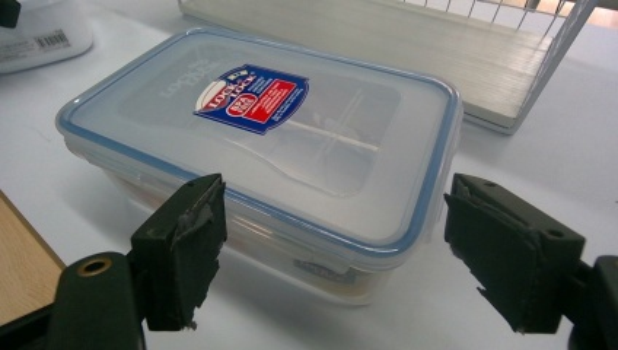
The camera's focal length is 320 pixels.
As seen in the photo, which lies farther from the camera: the box seen at [264, 166] or the spot at pixel [615, 105]? Answer in JSON.
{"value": "spot at pixel [615, 105]"}
what depth is the spot at pixel [503, 60] at
Measure in millimetres. Answer in JSON.
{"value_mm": 288}
what is distance of the spot at pixel [350, 146] to the camera
Measure in millimetres. Answer in JSON.
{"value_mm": 149}
Need depth of the spot at pixel [271, 304] from the camera. Measure in millimetres. Answer in JSON.
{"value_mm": 169}
how far between the box seen at [264, 166] and the spot at pixel [615, 105]
Measure in millimetres. Answer in JSON.
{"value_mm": 302}
What's the spatial distance between the spot at pixel [589, 239] and the spot at pixel [242, 299]? Measure in millimetres. Answer in JSON.
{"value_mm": 204}
